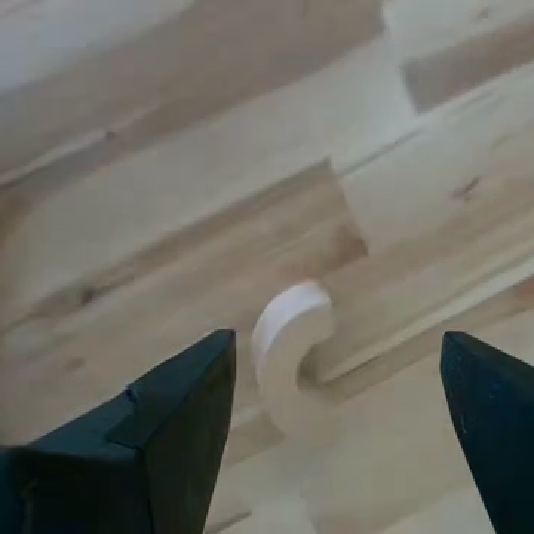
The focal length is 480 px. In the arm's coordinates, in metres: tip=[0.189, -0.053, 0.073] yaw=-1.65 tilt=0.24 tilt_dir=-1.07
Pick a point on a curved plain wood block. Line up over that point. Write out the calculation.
Curved plain wood block: pixel (294, 327)
Spot straight below the gripper: (282, 270)
Gap right in the image ≈ 0.000 m
Gap up in the image ≈ -0.015 m
Image right, in the arm's axes = (cos(yaw), sin(yaw)) = (cos(-1.65), sin(-1.65)) = (-0.079, -0.997)
Image up, in the arm's axes = (-sin(yaw), cos(yaw)) = (0.997, -0.079)
Move = gap right × image right + gap up × image up = 0.000 × (-0.079, -0.997) + (-0.015) × (0.997, -0.079) = (-0.015, 0.001) m
Target = tip + move = (0.189, -0.053) + (-0.015, 0.001) = (0.174, -0.052) m
Length of the move = √((-0.015)² + 0.001²) = 0.015 m
Lined up already (within 0.02 m)? 0.015 < 0.02, so yes
